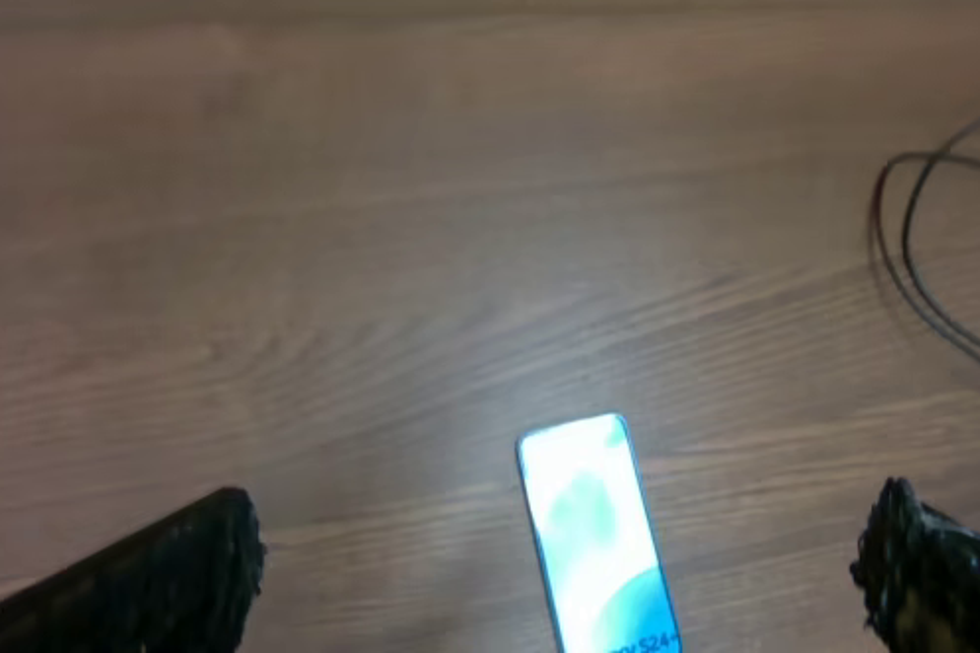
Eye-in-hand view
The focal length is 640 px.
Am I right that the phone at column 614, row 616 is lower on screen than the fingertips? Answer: yes
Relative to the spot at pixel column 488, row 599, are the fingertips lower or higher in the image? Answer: higher
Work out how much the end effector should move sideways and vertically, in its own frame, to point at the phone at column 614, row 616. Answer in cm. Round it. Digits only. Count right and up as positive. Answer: (3, -28)
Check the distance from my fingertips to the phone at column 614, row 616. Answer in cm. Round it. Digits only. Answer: 35
